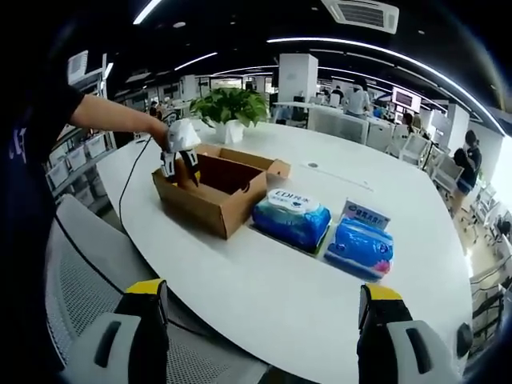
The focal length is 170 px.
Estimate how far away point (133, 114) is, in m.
0.27
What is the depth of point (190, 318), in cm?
21.5
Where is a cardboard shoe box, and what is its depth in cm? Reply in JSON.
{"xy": [234, 175], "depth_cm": 43.8}
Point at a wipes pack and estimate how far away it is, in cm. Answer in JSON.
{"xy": [290, 216], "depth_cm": 31.1}
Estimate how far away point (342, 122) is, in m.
1.01
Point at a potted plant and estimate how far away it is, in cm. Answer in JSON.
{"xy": [228, 110], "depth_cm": 63.9}
